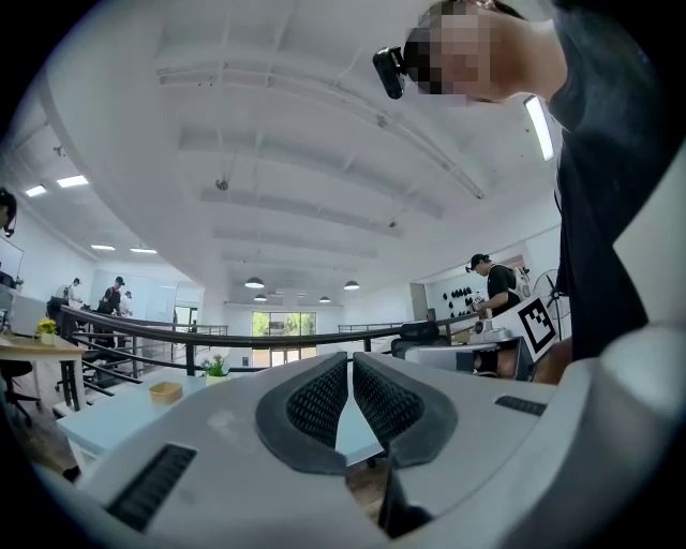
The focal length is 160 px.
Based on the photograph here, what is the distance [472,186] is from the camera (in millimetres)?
2485

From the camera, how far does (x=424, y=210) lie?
352.8 cm

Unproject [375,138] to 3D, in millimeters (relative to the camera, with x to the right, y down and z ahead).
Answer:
(430, -2067, 2032)

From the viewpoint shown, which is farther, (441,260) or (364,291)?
(364,291)

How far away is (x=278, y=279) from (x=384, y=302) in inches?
169.83

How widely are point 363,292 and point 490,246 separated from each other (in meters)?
4.613

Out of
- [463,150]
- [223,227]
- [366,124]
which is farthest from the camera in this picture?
[223,227]

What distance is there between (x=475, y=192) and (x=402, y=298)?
366.7cm

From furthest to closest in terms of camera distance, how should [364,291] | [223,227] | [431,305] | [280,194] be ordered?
[364,291]
[431,305]
[223,227]
[280,194]

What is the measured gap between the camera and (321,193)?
128.51 inches

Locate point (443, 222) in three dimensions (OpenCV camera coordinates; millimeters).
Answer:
(2518, -1367, 3809)

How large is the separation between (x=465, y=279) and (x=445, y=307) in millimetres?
1197

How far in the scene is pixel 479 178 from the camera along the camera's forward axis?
236.7 cm

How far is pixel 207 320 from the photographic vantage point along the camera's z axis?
4.333 m

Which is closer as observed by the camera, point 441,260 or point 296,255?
point 441,260

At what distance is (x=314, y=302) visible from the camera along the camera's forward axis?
680.6 cm

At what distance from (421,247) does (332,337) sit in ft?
13.401

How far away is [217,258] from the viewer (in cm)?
454.1

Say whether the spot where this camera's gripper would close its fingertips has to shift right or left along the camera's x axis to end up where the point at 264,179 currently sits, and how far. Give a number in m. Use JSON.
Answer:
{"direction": "left", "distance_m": 1.638}

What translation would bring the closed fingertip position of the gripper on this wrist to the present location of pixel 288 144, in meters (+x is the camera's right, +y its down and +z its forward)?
(-0.922, -2.093, 1.948)

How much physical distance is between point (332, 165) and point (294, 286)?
16.987 ft

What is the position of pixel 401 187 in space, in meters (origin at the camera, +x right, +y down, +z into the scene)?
(1.113, -1.803, 3.025)

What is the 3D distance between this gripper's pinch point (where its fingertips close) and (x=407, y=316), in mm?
5380

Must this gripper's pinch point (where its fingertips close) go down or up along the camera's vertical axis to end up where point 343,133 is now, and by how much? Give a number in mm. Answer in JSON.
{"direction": "up", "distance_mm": 2139}

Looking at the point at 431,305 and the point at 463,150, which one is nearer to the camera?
the point at 463,150

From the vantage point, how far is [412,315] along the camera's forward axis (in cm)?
484.6

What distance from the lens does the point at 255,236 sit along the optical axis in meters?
4.368
